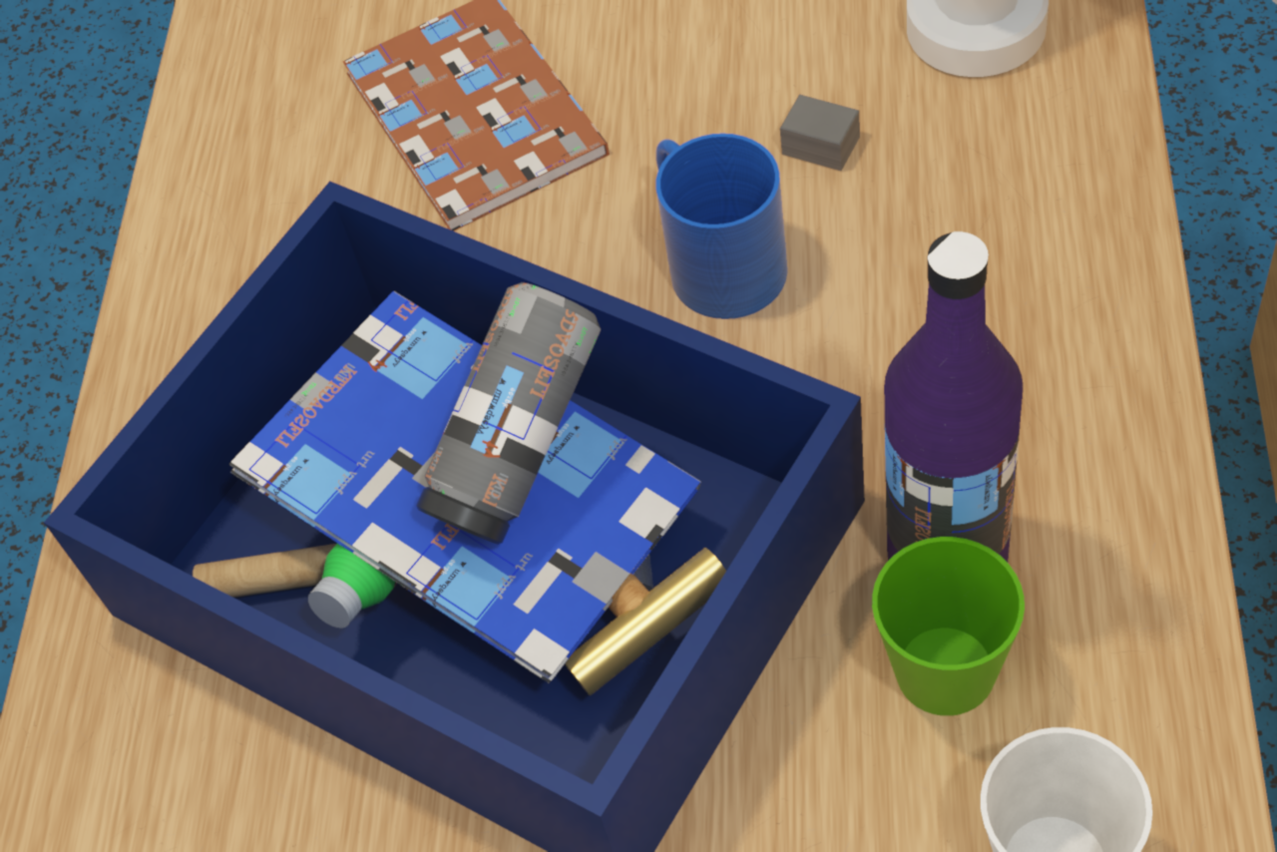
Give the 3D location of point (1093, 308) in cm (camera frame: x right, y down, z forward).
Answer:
(31.1, -8.0, 129.2)

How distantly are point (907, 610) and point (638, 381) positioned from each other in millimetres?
234

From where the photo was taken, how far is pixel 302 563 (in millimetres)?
1221

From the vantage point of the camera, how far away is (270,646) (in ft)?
3.584

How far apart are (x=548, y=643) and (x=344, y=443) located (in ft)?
0.607

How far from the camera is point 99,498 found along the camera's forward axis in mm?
1167

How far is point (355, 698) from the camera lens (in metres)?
1.082

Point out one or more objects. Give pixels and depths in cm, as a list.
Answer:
- mug (719,195): 133.6 cm
- jar (508,411): 110.3 cm

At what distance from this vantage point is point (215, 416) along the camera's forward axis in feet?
4.077

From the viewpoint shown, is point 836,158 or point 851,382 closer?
point 851,382

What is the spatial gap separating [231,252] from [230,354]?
0.203 m

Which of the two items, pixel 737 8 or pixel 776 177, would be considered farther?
pixel 737 8

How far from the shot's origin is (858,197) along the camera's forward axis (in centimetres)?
137.1

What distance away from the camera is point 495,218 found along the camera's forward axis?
1.401 m

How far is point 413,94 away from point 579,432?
15.51 inches

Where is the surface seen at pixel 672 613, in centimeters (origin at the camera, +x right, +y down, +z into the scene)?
(2.1, 11.2, 113.4)

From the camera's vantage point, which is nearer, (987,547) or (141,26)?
(987,547)

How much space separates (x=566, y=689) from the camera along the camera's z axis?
1.176m
